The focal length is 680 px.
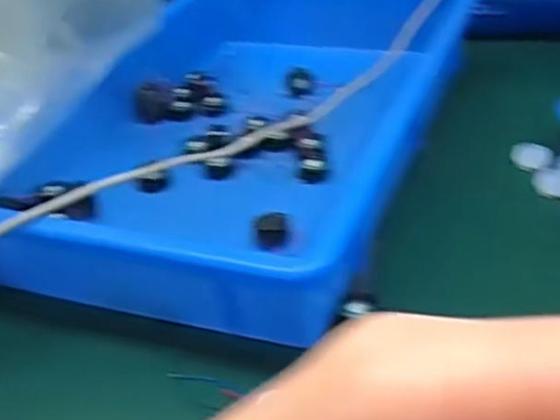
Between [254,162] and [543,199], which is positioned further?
[254,162]

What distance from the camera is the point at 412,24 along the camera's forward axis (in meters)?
0.515

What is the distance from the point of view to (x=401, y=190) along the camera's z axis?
412 millimetres

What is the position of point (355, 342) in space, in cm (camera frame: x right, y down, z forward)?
(1.0, 1.8, 9.1)

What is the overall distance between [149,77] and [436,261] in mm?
281

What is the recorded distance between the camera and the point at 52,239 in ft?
1.258

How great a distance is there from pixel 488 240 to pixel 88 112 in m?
0.267

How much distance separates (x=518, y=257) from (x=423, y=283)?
5.7 cm

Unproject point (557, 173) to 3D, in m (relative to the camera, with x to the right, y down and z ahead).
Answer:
(0.174, -0.023, 0.414)

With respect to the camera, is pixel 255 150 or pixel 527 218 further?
pixel 255 150

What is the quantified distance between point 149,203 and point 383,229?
153mm

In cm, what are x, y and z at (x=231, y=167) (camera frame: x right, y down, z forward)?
(-3.2, -2.8, 45.3)

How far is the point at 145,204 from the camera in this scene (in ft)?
1.440

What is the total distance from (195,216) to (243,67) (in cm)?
15.5

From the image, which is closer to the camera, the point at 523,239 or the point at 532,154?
the point at 523,239

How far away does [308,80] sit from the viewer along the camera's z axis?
525mm

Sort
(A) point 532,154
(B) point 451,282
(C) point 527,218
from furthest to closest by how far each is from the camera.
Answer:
(A) point 532,154 → (C) point 527,218 → (B) point 451,282

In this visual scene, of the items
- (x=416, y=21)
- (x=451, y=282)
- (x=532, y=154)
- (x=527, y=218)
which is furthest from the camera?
(x=416, y=21)

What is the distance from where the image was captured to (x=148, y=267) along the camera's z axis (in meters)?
0.418

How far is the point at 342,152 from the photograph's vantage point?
446 mm

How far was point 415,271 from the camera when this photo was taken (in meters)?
0.355

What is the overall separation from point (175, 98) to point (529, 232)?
297 millimetres

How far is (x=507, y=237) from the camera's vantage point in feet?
1.227
